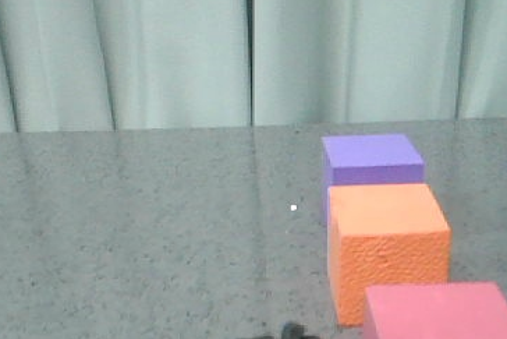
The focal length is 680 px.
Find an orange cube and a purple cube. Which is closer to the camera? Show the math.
Orange cube: at (387, 230), depth: about 36.4 cm
Purple cube: at (355, 158), depth: about 45.4 cm
Depths: 36.4 < 45.4
Answer: orange cube
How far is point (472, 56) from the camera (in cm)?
67.4
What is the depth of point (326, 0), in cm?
65.1
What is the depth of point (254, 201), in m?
0.536
